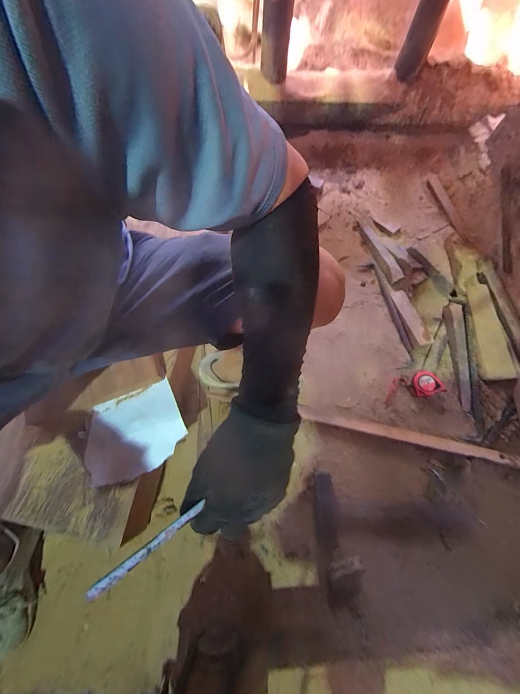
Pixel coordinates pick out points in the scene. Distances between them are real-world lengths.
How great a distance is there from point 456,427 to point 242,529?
0.606 metres

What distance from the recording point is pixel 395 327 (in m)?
0.852

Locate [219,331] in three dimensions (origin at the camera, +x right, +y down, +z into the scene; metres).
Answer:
(-0.056, -0.021, 0.396)

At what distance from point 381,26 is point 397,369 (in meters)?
1.517

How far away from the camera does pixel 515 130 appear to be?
2.622 ft

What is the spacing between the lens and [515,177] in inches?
31.77

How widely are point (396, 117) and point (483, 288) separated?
0.693 metres

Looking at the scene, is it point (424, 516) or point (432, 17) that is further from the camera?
point (432, 17)

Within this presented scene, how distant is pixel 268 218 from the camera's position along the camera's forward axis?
0.275 meters

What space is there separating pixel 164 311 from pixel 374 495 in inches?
26.16

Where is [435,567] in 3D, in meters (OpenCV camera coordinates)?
(0.395, 0.498, 0.651)

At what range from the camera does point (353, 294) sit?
0.902m

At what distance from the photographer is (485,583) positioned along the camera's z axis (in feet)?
2.183

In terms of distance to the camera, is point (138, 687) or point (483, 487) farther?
point (483, 487)

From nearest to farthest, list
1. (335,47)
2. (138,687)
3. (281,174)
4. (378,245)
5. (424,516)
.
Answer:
(281,174)
(138,687)
(424,516)
(378,245)
(335,47)

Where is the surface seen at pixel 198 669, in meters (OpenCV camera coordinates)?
(-0.101, 0.531, 0.474)

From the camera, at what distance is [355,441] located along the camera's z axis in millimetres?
747

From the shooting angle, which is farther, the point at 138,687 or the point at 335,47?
the point at 335,47

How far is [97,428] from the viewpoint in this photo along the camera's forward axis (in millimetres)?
564

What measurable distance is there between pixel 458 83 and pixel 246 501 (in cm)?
141.8

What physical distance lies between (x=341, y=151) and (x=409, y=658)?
141.6cm

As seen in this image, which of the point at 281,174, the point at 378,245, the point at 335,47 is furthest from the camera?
the point at 335,47

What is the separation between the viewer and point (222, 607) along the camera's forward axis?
0.625m
